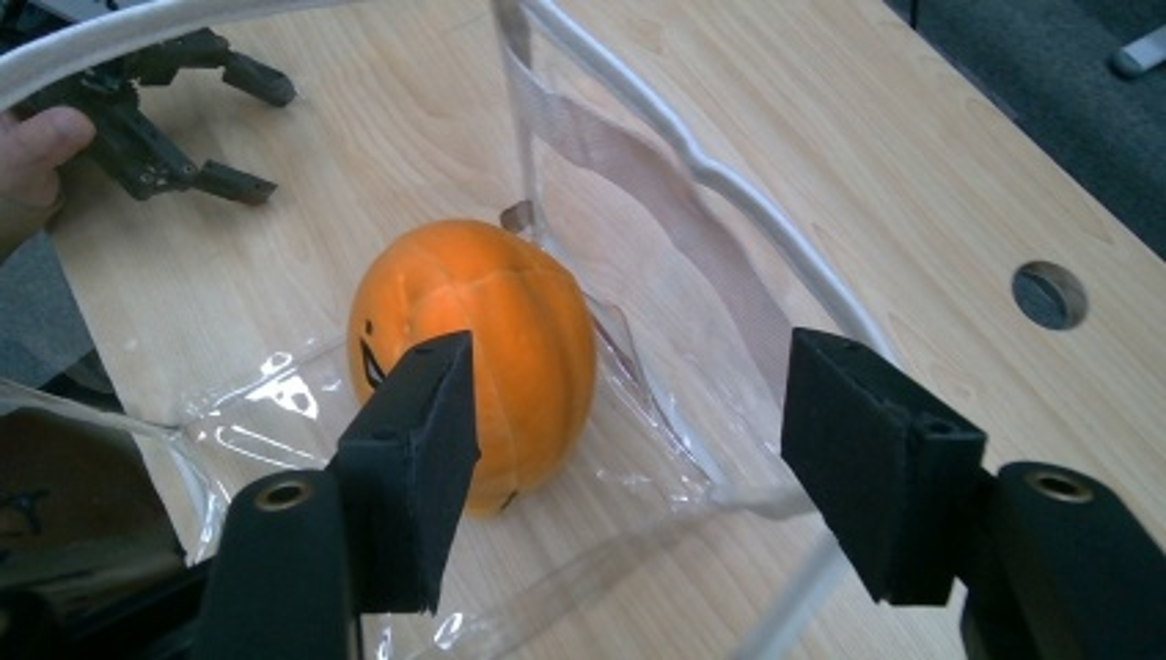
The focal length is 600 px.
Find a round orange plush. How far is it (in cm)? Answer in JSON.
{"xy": [460, 279], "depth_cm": 22.5}
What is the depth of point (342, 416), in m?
0.34
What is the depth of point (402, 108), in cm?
41.5
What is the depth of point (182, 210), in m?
0.38
